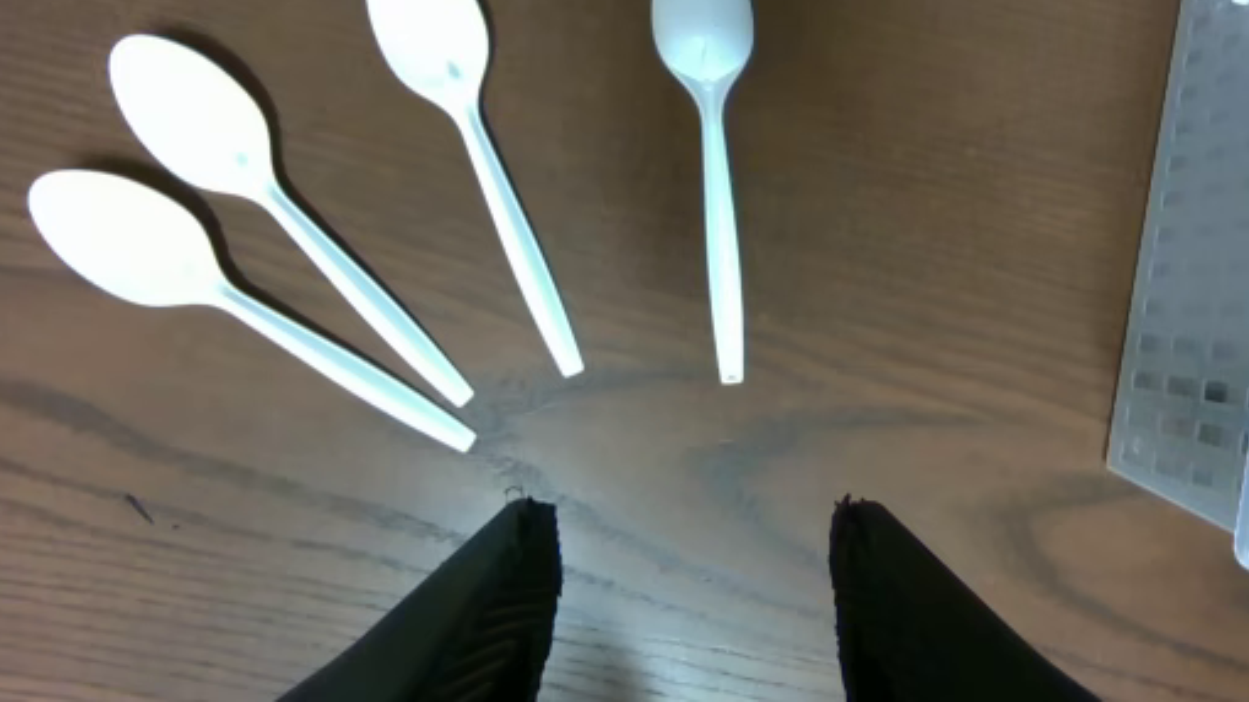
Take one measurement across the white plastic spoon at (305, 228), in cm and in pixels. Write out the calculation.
Physical size: about 17.3 cm
Opposite edges: (119, 42), (471, 394)
Size in pixels = sqrt((471 - 119)^2 + (394 - 42)^2) = 498 px
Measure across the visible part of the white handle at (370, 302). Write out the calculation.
Physical size: about 10.0 cm
Opposite edges: (268, 200), (468, 399)
Size in pixels = sqrt((468 - 268)^2 + (399 - 200)^2) = 282 px
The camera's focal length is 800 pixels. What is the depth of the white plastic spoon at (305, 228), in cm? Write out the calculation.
Distance = focal length * physical size / size in pixels = 800 * 17.3 / 498 = 27.8 cm
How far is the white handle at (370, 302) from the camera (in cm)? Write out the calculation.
Distance = focal length * physical size / size in pixels = 800 * 10.0 / 282 = 28.4 cm
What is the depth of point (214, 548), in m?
0.28
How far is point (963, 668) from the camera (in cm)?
5.8
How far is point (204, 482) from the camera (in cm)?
28.0
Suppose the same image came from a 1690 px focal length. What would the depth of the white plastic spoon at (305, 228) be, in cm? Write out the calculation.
Distance = focal length * physical size / size in pixels = 1690 * 17.3 / 498 = 58.7 cm
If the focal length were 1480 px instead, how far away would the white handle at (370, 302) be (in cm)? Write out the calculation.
Distance = focal length * physical size / size in pixels = 1480 * 10.0 / 282 = 52.5 cm
